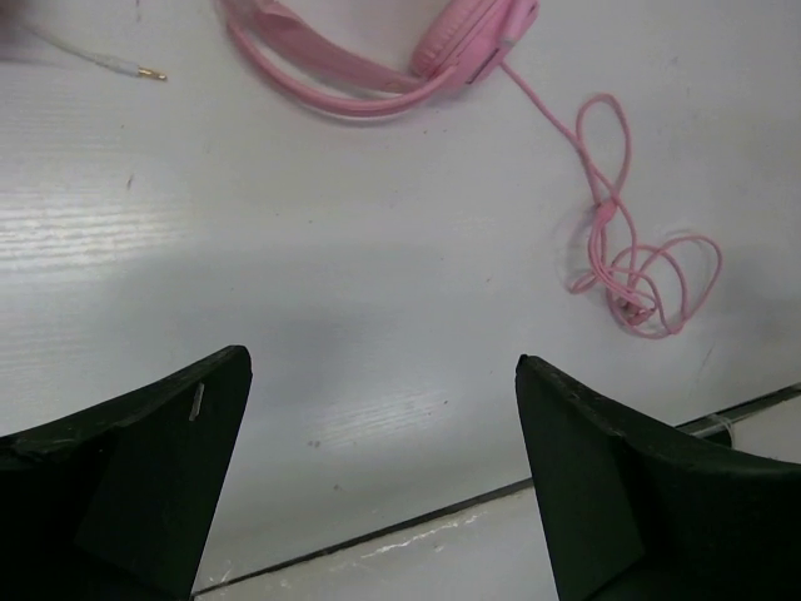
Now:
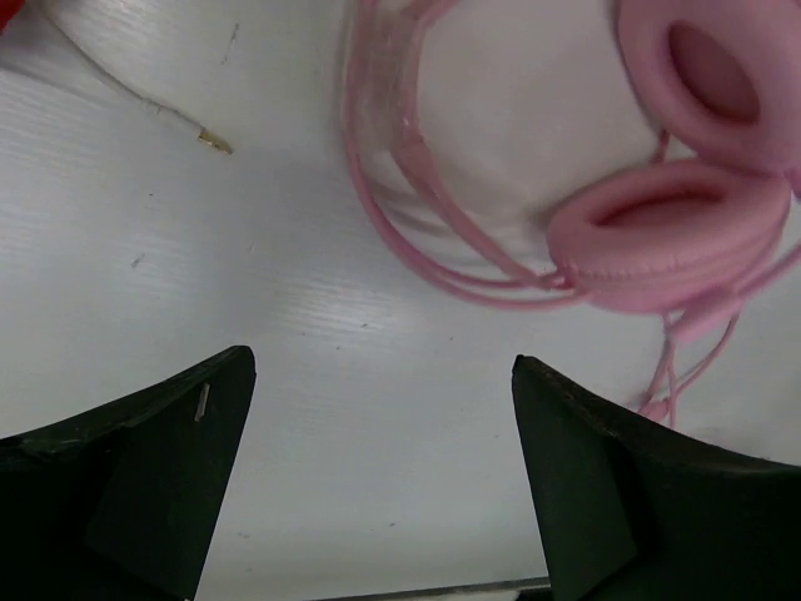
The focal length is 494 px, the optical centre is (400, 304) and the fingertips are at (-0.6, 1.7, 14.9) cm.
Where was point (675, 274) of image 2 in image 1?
[483, 1]
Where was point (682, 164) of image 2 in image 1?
out of view
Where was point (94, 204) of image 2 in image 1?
[87, 143]
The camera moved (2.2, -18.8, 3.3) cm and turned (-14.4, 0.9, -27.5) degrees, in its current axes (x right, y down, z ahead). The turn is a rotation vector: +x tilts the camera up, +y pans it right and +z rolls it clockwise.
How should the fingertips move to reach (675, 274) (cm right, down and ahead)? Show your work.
Same point in image 1: (483, 1)
Lens distortion: small
Without the rotation = (483, 1) rotated by (14.4, -0.9, 27.5) degrees = (680, -104)
Disparity in y = -104 − 274 = -378 px
Pixels from centre = -104 − 304 = -408 px
Depth = (focal length × move down − pixels from centre × move ahead) / disparity = (494 × (-18.8) − (-408) × 3.3) / (-378) = (-9287.2 − (-1346.4)) / (-378) = -7940.8 / (-378) = 21.0 cm
Right of the camera = (x − centre x) × depth / focal length = (675 − 400) × 21.0 / 494 = 11.7 cm
Down from the camera = (y − centre y) × depth / focal length = (274 − 304) × 21.0 / 494 = -1.3 cm
Offset = (right, down, depth) − fingertips = (11.7, -1.3, 21.0) − (-0.6, 1.7, 14.9) = (12.3, -3.0, 6.1) cm
Between the fingers? no
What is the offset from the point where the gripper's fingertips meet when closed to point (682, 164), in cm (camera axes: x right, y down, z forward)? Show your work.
Same point in image 1: out of view, so can't triangulate
Estimated depth ≈ 24.5 cm
Right of the camera ≈ 14.2 cm
Down from the camera ≈ -7.1 cm
Offset = (right, down, depth) − fingertips = (14.2, -7.1, 24.5) − (-0.6, 1.7, 14.9) = (14.8, -8.8, 9.6) cm
Between the fingers? no
